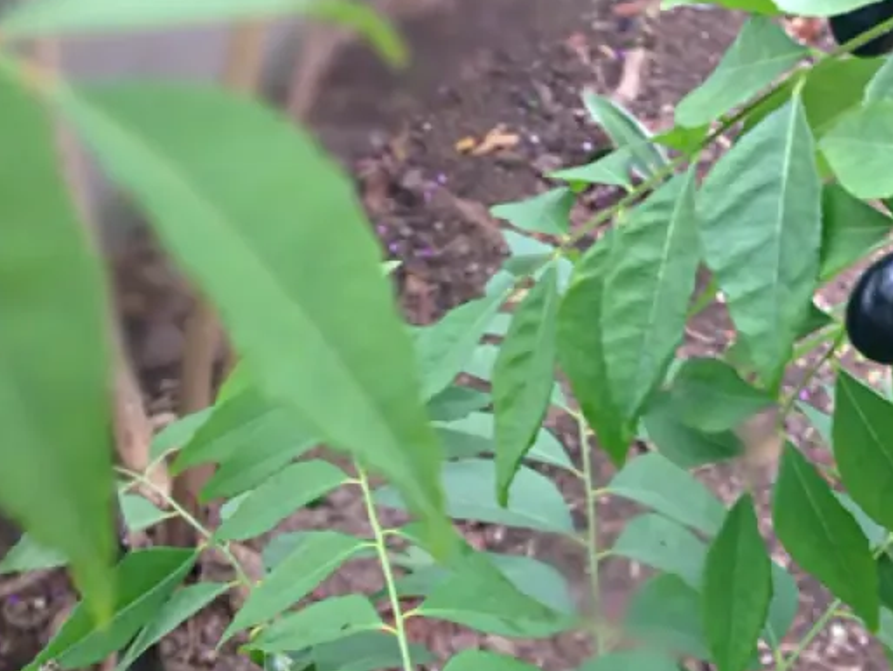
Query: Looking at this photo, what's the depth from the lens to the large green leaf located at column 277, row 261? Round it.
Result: 11 cm
